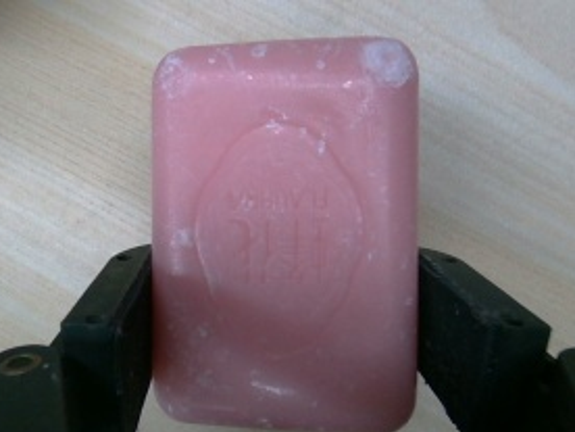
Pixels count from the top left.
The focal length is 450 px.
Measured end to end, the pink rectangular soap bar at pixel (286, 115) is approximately 6.9 cm.
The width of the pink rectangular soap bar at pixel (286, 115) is 4.7 cm.
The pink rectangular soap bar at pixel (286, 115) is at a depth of 7.8 cm.
